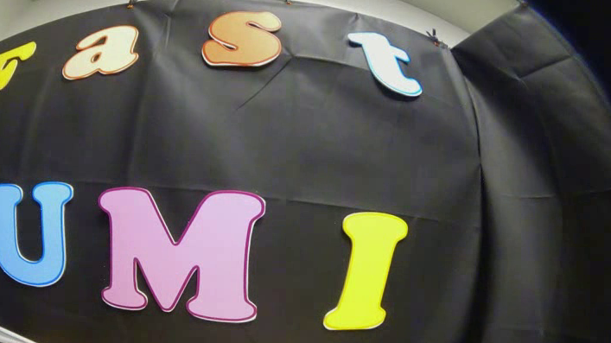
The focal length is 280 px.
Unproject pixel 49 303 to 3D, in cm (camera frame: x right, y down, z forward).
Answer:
(-60.8, 33.9, 37.4)

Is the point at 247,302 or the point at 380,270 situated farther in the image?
the point at 380,270

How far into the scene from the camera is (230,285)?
0.472 metres

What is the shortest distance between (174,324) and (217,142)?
44.3 cm

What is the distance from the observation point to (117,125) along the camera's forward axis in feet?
1.615

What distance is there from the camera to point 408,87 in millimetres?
676

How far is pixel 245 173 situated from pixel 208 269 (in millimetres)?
222

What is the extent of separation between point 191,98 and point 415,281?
0.677 metres

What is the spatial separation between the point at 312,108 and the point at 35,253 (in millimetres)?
755

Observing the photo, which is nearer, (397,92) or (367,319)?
(367,319)

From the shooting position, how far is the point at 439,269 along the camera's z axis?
595mm

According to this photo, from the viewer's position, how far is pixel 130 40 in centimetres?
55.9

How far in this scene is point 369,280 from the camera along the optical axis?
1.780 ft

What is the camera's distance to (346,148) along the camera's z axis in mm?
582

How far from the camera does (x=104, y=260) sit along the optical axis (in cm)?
43.1

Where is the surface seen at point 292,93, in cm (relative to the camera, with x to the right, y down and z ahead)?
(-1.8, -19.4, 59.0)

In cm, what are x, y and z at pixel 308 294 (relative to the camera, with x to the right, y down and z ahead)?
(1.8, 27.5, 50.9)

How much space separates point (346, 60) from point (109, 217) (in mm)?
694

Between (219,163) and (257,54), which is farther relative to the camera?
(257,54)

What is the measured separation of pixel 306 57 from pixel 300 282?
1.887ft

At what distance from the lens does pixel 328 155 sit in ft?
1.864
